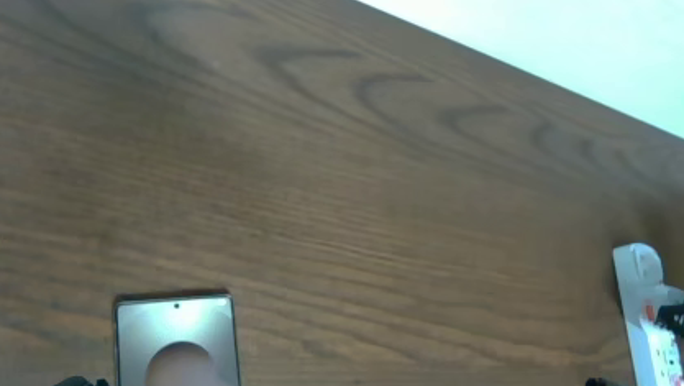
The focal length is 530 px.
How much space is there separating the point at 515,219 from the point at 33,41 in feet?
1.508

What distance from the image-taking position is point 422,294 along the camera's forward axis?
467 millimetres

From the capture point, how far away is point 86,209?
34.9cm

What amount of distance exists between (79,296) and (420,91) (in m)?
0.371

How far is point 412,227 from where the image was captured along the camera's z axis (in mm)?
487

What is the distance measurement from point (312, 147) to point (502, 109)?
0.265 metres

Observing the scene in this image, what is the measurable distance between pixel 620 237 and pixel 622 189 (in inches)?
2.84

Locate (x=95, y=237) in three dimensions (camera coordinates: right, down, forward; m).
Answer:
(-0.161, 0.029, 0.347)

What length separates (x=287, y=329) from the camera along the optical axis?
1.286ft

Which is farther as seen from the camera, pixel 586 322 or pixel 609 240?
pixel 609 240

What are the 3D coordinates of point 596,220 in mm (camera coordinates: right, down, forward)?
(306, 34, 637)

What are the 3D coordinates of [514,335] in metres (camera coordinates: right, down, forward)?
(0.166, 0.138, 0.506)

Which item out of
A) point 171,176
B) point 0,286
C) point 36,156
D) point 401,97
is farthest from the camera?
point 401,97

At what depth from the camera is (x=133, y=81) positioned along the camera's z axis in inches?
15.65

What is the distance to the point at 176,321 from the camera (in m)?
0.345

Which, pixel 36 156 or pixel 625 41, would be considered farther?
pixel 625 41

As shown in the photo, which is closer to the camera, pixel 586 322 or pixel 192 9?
pixel 192 9

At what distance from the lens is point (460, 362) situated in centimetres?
46.3

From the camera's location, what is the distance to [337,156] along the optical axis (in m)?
0.470

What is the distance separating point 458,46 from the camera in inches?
23.98

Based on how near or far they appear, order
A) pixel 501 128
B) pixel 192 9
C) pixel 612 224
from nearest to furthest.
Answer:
pixel 192 9 → pixel 501 128 → pixel 612 224

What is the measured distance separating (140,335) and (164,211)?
3.50 inches

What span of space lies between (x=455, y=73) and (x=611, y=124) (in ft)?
0.925
